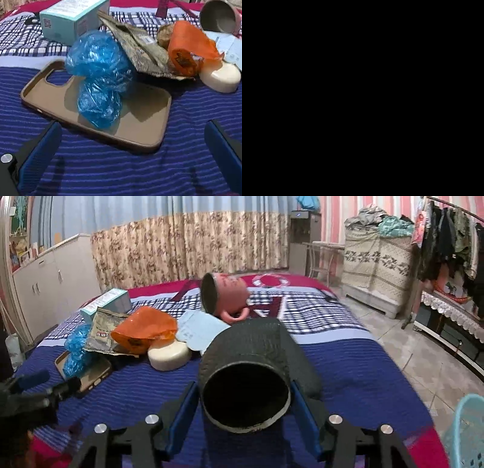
* **pixel (187,140) depth estimate:** 143 millimetres.
* **dist pixel (234,57) to the brown phone case seen at (143,119):** 163 millimetres.
* **the brown phone case seen at (143,119) depth:** 159 millimetres.
* **depth at pixel (234,57):** 205 millimetres.
* **range to pixel (107,26):** 181 millimetres.
* **Euclidean distance pixel (187,140) to pixel (165,195):** 54 millimetres.
* **pixel (118,192) depth value:** 114 millimetres.
